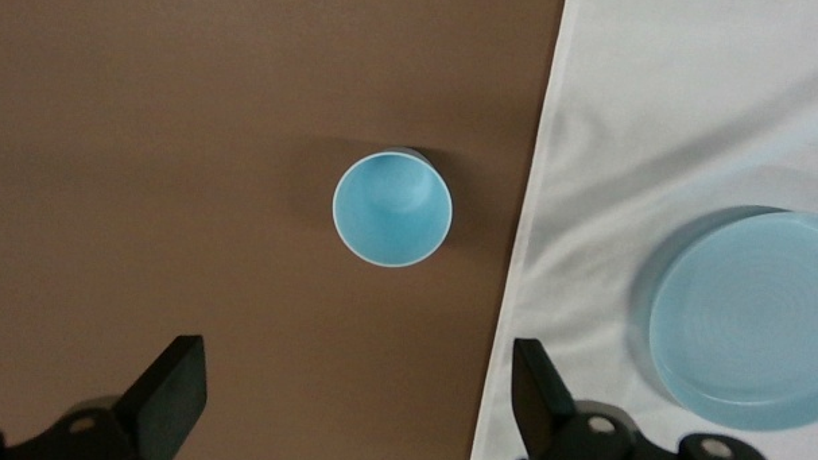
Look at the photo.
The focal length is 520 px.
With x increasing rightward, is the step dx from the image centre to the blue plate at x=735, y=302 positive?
yes
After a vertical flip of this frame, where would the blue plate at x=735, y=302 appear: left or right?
right
